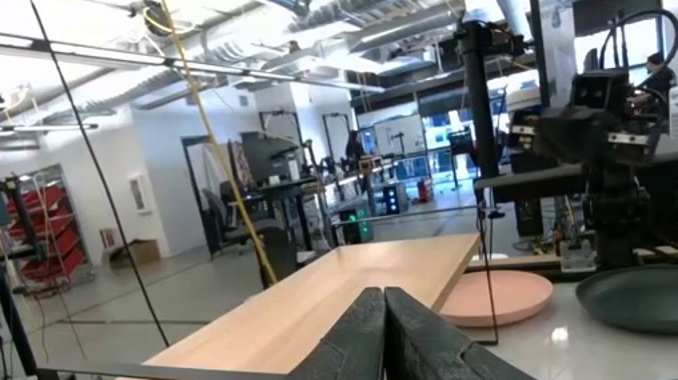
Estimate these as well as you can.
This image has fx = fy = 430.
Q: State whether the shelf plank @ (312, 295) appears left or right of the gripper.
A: left
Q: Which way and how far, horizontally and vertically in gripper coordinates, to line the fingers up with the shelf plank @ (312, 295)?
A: left by 40 millimetres; down by 131 millimetres
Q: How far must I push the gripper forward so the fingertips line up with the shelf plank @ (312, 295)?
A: 263 millimetres
